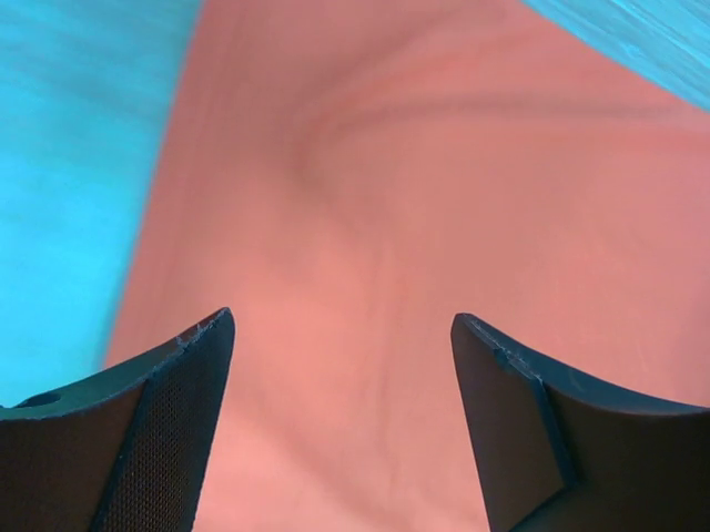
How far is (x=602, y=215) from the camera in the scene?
265 mm

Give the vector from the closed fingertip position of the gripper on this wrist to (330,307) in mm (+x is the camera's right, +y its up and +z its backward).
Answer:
(-11, -4, -94)

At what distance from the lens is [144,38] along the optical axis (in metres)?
0.181

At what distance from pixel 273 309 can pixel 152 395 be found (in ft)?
0.487

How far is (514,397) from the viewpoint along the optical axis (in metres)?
0.096

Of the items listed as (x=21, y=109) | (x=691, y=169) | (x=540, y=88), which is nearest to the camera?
(x=21, y=109)

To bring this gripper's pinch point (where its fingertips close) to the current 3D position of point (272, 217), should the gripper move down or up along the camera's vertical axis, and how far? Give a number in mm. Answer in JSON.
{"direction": "up", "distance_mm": 44}

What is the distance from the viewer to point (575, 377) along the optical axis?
9.0cm

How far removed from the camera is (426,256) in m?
0.246

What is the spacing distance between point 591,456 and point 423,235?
0.596 feet

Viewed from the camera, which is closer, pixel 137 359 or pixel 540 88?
pixel 137 359

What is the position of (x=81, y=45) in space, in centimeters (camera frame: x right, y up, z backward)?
(-11.3, 9.2, -17.7)

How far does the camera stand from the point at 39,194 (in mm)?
191

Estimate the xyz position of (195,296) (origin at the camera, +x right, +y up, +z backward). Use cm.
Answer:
(-8.2, -1.4, -22.3)

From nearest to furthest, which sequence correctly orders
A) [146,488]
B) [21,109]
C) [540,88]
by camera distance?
[146,488] < [21,109] < [540,88]

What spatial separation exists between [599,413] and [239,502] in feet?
0.881

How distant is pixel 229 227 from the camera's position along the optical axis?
21.6 centimetres

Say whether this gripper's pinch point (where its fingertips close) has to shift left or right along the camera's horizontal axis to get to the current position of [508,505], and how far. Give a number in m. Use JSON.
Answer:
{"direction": "right", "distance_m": 0.039}

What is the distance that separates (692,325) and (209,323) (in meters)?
0.344

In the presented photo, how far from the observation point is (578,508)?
0.236ft

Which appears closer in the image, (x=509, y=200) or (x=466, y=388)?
(x=466, y=388)

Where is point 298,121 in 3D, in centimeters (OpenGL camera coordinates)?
(-2.7, 7.0, -20.7)

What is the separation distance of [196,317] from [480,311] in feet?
0.541

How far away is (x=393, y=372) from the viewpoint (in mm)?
268

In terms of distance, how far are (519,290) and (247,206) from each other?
0.170 m

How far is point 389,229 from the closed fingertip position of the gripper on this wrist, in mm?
97

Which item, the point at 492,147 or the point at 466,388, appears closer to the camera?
the point at 466,388
